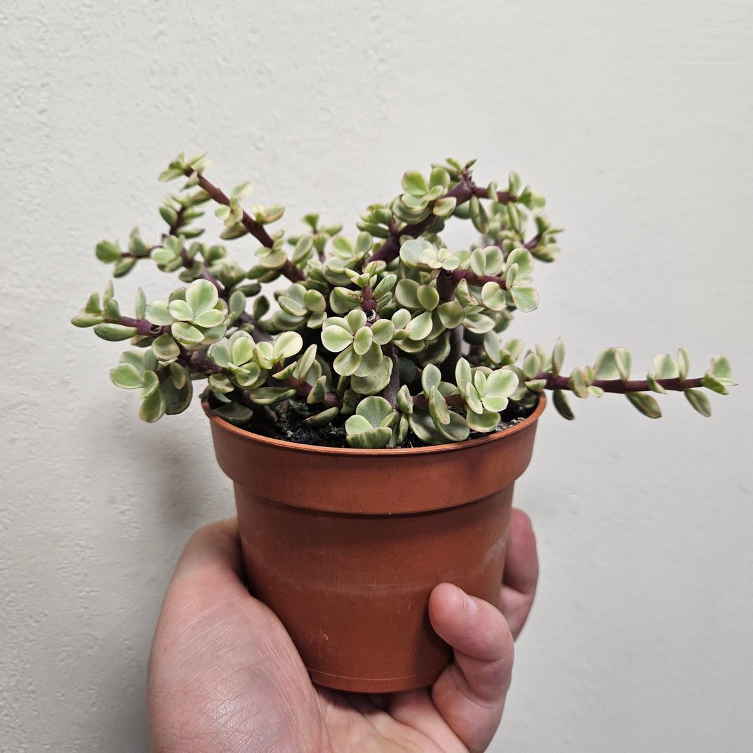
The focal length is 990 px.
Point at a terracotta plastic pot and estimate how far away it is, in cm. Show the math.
Location: (371, 543)
Edge pixels: (245, 562), (506, 526)
Apparent span = √((506 − 245)² + (562 − 526)²) = 263 px
True span ≈ 7.2 cm
Distance from the camera = focal length × true span ÷ apparent span = 990 × 7.2 ÷ 263 = 27.1 cm
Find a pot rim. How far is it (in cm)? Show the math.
Location: (381, 451)
Edge pixels: (206, 415), (534, 421)
Apparent span = √((534 − 206)² + (421 − 415)²) = 328 px
True span ≈ 8.4 cm
Distance from the camera = focal length × true span ÷ apparent span = 990 × 8.4 ÷ 328 = 25.4 cm
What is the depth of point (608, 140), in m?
0.360
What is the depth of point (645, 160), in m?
0.361
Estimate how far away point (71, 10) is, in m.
0.313
